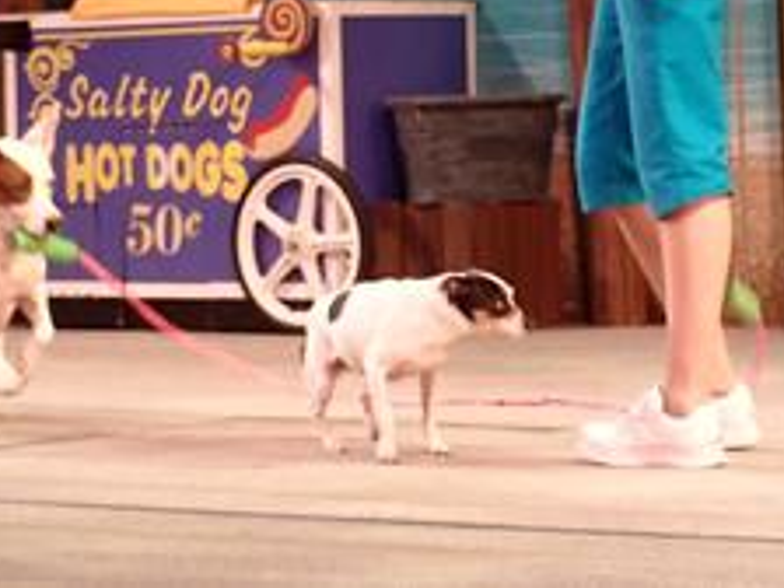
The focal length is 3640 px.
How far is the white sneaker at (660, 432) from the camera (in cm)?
600.8
